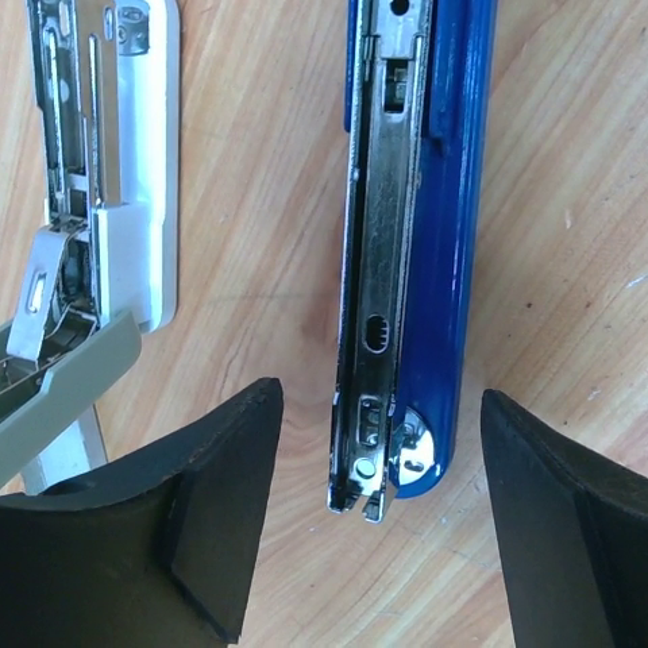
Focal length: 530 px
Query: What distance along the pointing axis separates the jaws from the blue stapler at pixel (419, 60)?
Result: Around 3.1 cm.
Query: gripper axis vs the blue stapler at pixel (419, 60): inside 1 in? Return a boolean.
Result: False
